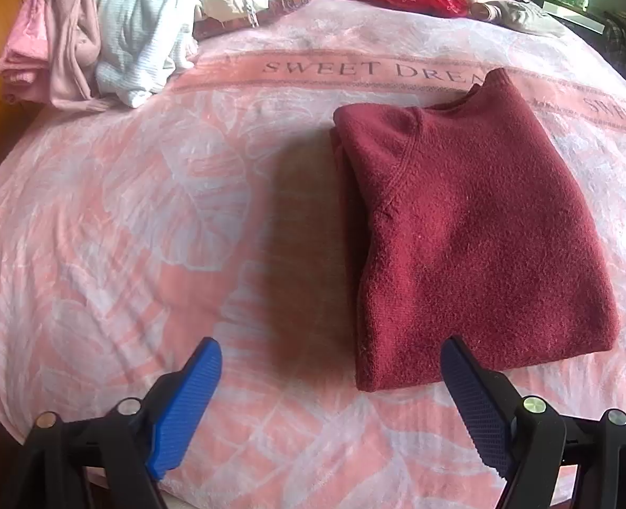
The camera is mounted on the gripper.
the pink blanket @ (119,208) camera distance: 339 mm.
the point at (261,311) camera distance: 256 mm.
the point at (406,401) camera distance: 208 mm.
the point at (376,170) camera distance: 238 mm.
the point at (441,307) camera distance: 206 mm.
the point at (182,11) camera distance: 413 mm.
